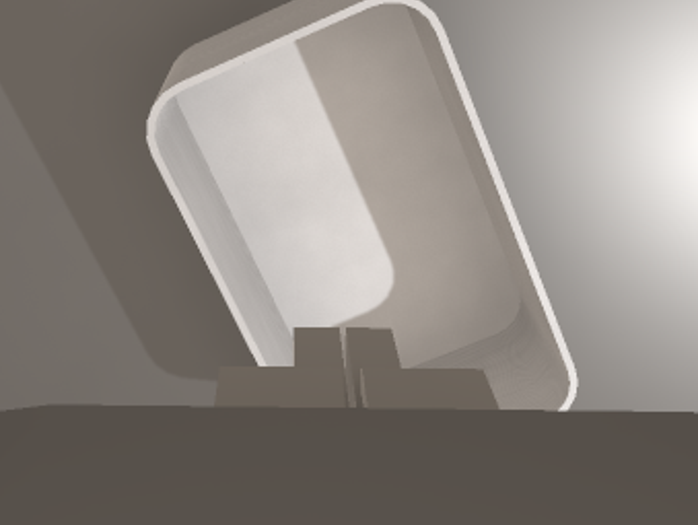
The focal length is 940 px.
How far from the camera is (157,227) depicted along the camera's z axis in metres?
0.374

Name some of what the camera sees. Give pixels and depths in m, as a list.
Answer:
- bin [357,190]: 0.371 m

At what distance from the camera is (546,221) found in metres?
0.387

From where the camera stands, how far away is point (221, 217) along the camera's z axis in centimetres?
34.7

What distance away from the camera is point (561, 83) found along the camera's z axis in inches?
14.35

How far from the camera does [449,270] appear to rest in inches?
15.29
